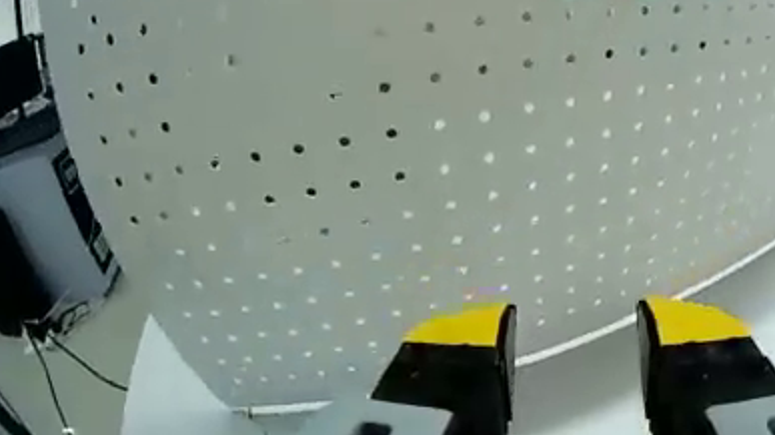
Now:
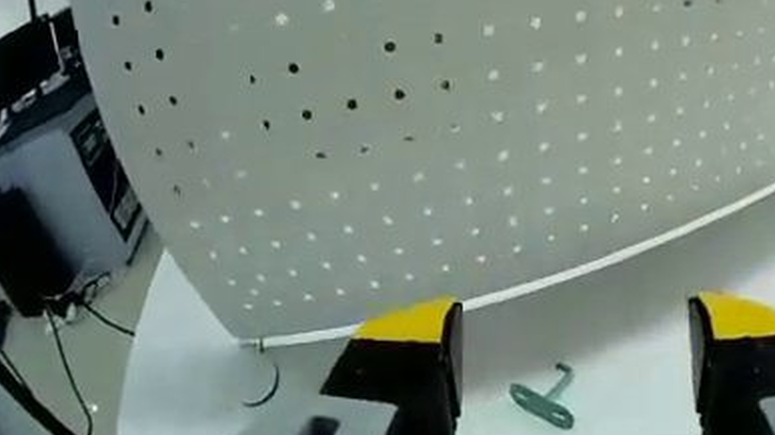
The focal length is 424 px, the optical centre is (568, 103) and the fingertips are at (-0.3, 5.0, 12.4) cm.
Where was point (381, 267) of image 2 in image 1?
[345, 335]
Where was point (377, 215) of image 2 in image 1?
[343, 289]
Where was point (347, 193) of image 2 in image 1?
[314, 270]
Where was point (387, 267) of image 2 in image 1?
[350, 335]
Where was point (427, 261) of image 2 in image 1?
[388, 331]
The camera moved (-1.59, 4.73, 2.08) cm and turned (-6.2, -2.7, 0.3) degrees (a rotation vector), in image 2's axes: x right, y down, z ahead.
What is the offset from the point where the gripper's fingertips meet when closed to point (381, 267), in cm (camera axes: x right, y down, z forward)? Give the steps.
Same point in image 1: (345, 335)
Lens distortion: too large to triangulate
Depth ≈ 24.2 cm
Right of the camera ≈ -12.2 cm
Down from the camera ≈ 10.6 cm
Offset = (right, down, depth) - fingertips = (-12.2, 10.6, 24.2) - (-0.3, 5.0, 12.4) = (-11.9, 5.6, 11.8) cm
Would closing now pinch that exact spot? no
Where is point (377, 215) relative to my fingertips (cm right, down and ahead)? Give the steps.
Same point in image 1: (343, 289)
Lens distortion: too large to triangulate
Depth ≈ 22.7 cm
Right of the camera ≈ -11.3 cm
Down from the camera ≈ 6.6 cm
Offset = (right, down, depth) - fingertips = (-11.3, 6.6, 22.7) - (-0.3, 5.0, 12.4) = (-11.0, 1.6, 10.3) cm
Would closing now pinch that exact spot? no
